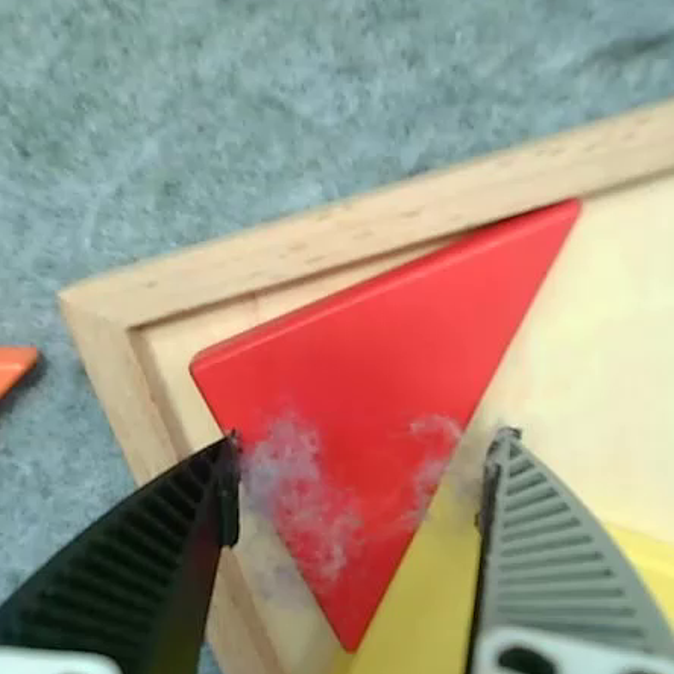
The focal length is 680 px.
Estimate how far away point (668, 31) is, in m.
0.109
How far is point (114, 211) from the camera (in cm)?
12.1
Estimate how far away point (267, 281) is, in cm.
11.7
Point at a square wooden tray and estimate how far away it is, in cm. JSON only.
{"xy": [635, 362], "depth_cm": 12.6}
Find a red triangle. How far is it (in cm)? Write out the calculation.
Pixel: (351, 395)
Endpoints: (264, 324), (465, 426)
Apparent size = √((465 − 264)² + (426 − 324)²) = 225 px
Actual size ≈ 4.0 cm
Distance from the camera = focal length × actual size ÷ apparent size = 680 × 4.0 ÷ 225 = 12.1 cm
